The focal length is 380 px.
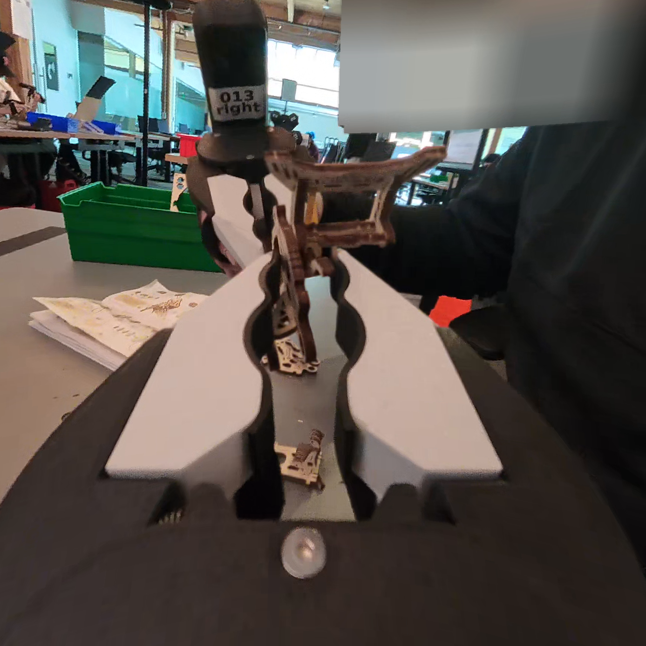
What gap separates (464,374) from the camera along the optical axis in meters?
0.08

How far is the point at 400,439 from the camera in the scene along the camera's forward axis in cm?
7.0

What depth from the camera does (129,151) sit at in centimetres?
435.6

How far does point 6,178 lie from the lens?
114.55 inches

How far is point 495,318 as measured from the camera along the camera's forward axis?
1.373 feet

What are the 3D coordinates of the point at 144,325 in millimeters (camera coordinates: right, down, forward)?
(-204, 1, 418)

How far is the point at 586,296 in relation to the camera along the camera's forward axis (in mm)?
270

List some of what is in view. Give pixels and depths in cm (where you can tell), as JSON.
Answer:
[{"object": "wooden model", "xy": [343, 193]}, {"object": "green bin", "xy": [131, 227], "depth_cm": 57.4}, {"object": "instruction booklet", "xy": [116, 314], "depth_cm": 42.7}]

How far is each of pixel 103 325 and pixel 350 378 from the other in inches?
15.47

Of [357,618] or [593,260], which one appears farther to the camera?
[593,260]

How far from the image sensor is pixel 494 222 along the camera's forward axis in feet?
1.38

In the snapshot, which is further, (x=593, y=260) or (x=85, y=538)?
(x=593, y=260)

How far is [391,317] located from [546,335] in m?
0.25

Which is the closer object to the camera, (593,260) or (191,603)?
(191,603)

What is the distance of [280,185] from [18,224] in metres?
0.74

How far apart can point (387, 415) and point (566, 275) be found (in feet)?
0.91

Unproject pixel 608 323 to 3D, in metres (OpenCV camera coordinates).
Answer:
(0.184, -0.002, 0.253)

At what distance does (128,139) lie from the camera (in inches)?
140.05
